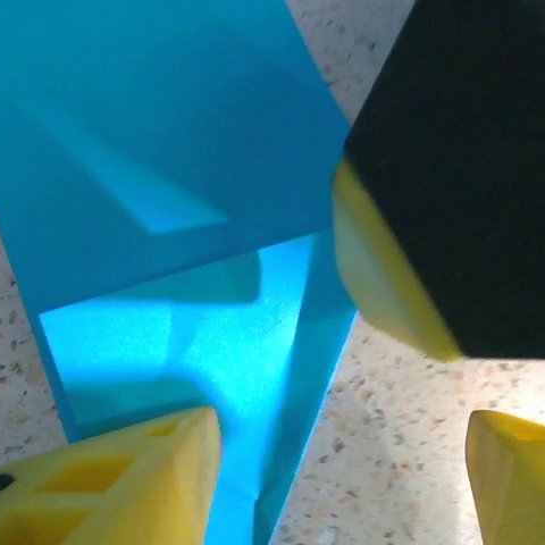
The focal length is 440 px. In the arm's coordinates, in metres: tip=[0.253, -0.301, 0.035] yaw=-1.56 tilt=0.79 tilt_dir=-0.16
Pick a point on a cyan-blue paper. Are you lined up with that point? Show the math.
Cyan-blue paper: at (158, 139)
Going straight down, the gripper lands at: (328, 430)
Gap right in the image ≈ -0.050 m
Gap up in the image ≈ 0.077 m
Image right, in the arm's axes = (cos(yaw), sin(yaw)) = (cos(-1.56), sin(-1.56)) = (0.011, -1.000)
Image up, in the arm's axes = (-sin(yaw), cos(yaw)) = (1.000, 0.011)
Move = gap right · image right + gap up · image up = -0.050 · (0.011, -1.000) + 0.077 · (1.000, 0.011) = (0.076, 0.051) m
Target = tip + move = (0.253, -0.301) + (0.076, 0.051) = (0.329, -0.250) m
Length of the move = √(0.076² + 0.051²) = 0.092 m
Lined up (within 0.02 m)? 0.092 ≥ 0.02, so no
